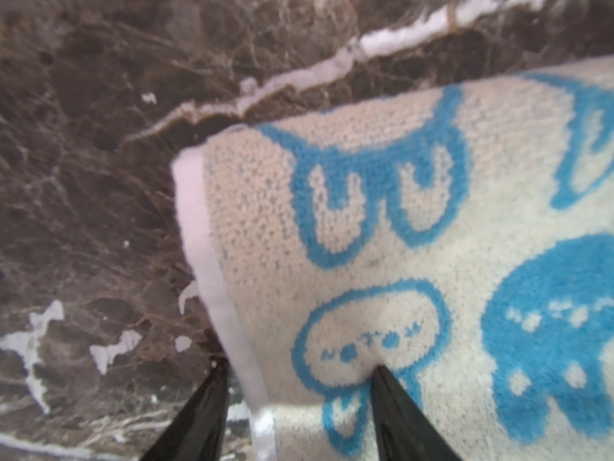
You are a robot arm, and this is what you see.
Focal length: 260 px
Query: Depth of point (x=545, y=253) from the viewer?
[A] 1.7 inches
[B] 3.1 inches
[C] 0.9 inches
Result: B
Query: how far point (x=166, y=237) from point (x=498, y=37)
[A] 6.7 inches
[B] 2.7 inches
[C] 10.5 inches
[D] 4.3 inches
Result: D
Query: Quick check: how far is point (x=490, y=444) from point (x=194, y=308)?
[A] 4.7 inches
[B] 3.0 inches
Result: A
